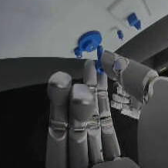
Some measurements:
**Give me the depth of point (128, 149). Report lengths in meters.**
1.036

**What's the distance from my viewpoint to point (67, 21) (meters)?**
0.197

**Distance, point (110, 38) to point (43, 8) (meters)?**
0.208

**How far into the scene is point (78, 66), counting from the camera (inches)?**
16.6

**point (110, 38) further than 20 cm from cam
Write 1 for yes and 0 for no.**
1

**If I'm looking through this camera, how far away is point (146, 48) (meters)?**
0.462

